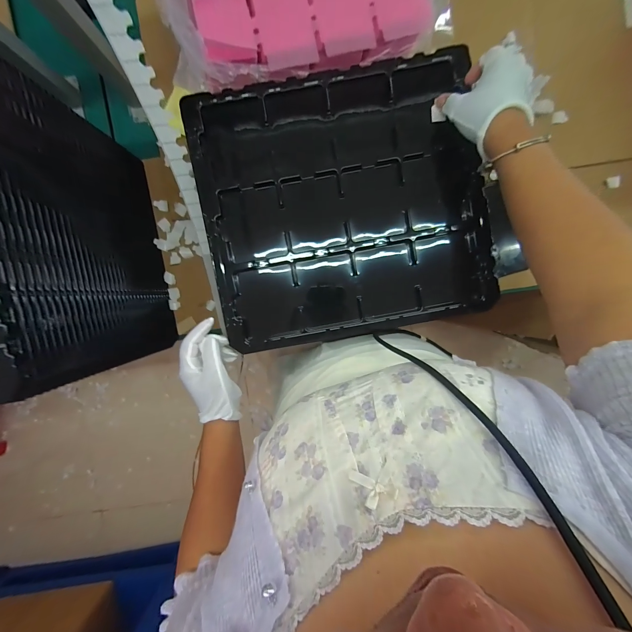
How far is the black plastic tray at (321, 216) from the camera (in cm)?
37.6
